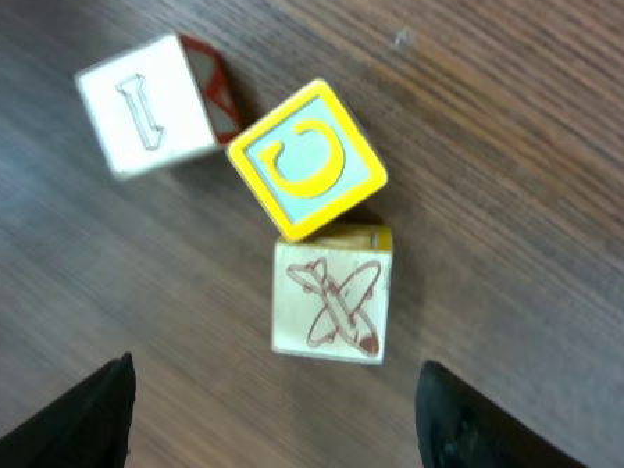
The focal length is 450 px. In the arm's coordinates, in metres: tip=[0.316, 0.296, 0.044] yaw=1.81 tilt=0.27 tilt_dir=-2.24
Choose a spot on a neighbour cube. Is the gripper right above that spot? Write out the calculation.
Neighbour cube: pixel (305, 161)
Spot straight below the gripper: (290, 331)
Error right in the image ~ 0.002 m
Error up in the image ~ 0.044 m
Image right, in the arm's axes = (cos(yaw), sin(yaw)) = (cos(1.81), sin(1.81)) = (-0.237, 0.972)
Image up, in the arm's axes = (-sin(yaw), cos(yaw)) = (-0.972, -0.237)
Move = error right * image right + error up * image up = 0.002 * (-0.237, 0.972) + 0.044 * (-0.972, -0.237) = (-0.043, -0.008) m
Target = tip + move = (0.316, 0.296) + (-0.043, -0.008) = (0.273, 0.288) m
Distance to move = sqrt((-0.043)**2 + (-0.008)**2) = 0.044 m
Lined up (within 0.02 m)? 0.044 >= 0.02, so no
